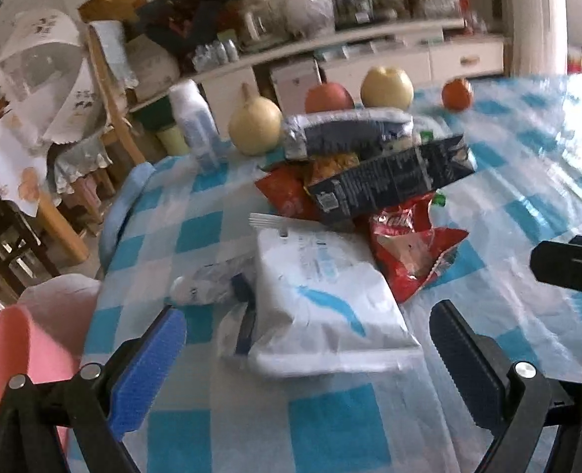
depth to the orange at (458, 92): 14.2 in.
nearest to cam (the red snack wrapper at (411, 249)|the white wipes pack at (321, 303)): The white wipes pack.
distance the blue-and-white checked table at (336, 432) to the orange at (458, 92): 17.5 in.
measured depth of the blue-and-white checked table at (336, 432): 6.1 in.
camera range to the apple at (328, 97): 15.2 in.
